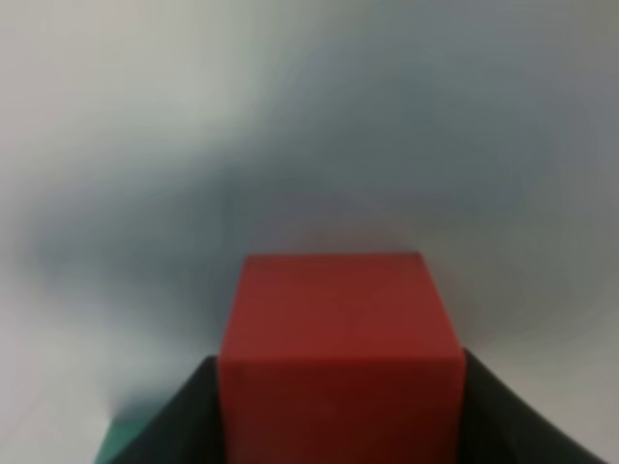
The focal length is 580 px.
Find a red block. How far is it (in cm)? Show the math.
Location: (342, 358)
Edges: (219, 359), (463, 359)
Span in pixels = 463 - 219 = 244 px
Real span ≈ 4.3 cm
Depth = focal length · real span / span in pixels = 580 · 4.3 / 244 = 10.2 cm
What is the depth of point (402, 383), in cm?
10.4
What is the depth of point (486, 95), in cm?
11.4
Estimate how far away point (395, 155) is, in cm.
11.9
